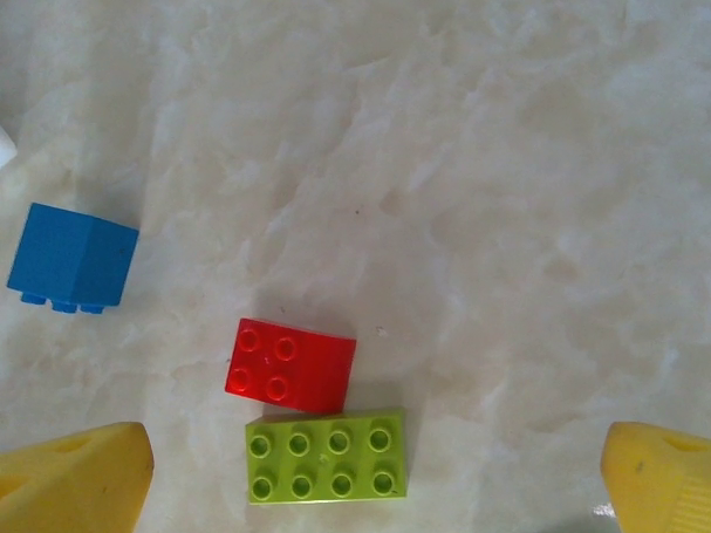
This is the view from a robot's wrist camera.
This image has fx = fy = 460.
1. When swapping the blue cube at x=72, y=258 and the red square brick at x=289, y=367, which object travels toward the left of the frame: the blue cube at x=72, y=258 or the red square brick at x=289, y=367?
the red square brick
2. A curtain drawn sideways across the camera's view hides the red square brick at x=289, y=367 sooner than the blue cube at x=72, y=258. Was it drawn from the right or left?
right
